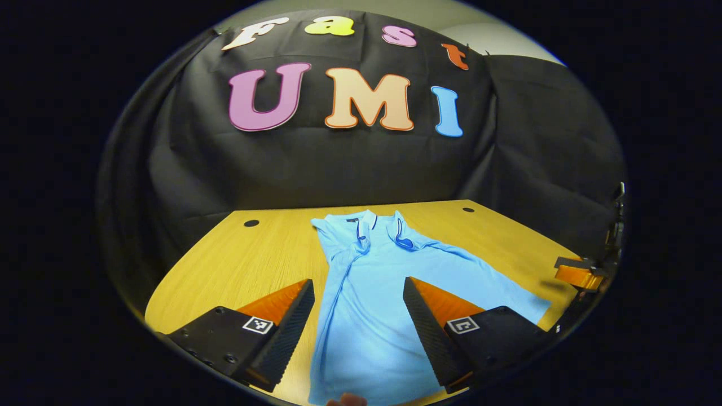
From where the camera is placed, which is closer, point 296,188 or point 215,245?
point 215,245

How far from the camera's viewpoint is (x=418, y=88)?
552 millimetres

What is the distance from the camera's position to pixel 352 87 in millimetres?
514

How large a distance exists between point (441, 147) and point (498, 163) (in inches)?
14.01

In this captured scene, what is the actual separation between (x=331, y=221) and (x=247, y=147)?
43.2 cm

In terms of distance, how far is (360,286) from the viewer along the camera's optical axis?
286 millimetres

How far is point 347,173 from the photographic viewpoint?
2.103ft

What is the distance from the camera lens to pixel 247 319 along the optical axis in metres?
0.061

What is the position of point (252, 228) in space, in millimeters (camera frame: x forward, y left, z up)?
(489, 338, -76)

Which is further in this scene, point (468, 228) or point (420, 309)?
point (468, 228)

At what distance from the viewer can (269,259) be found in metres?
0.350

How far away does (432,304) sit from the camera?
0.094 m

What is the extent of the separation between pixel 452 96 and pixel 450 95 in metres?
0.014

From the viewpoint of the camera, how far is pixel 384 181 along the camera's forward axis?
26.76 inches

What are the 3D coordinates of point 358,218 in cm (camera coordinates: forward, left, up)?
(57.7, 0.6, -4.1)

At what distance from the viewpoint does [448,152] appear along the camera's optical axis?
0.672m

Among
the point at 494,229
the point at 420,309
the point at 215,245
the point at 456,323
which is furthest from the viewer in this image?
the point at 494,229

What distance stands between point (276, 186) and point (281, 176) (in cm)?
4.8

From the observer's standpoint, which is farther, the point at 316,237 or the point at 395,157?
the point at 395,157

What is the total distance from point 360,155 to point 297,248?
0.416 metres

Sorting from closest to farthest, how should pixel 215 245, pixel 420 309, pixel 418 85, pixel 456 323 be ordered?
pixel 456 323 < pixel 420 309 < pixel 215 245 < pixel 418 85

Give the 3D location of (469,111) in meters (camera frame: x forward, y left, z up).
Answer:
(0.609, -0.502, 0.503)

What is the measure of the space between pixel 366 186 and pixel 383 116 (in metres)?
0.311
